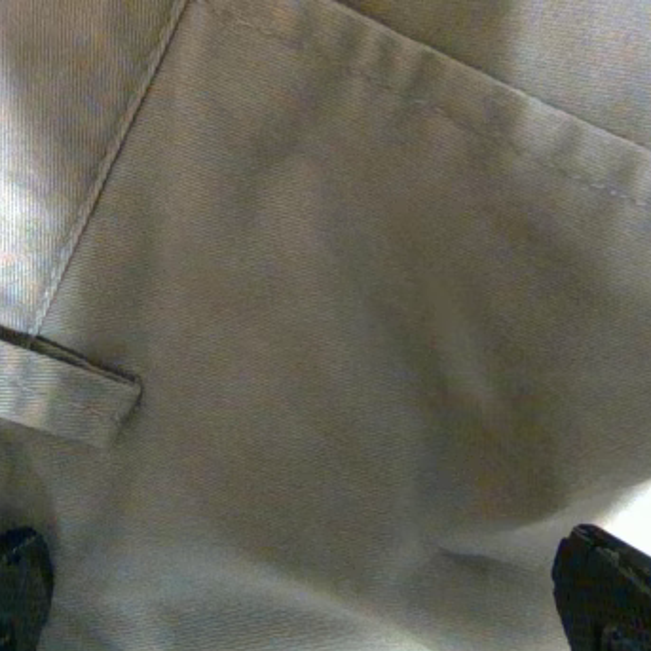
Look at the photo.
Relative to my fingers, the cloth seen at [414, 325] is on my right.
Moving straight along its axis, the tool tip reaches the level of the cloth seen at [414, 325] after 2.1 centimeters.
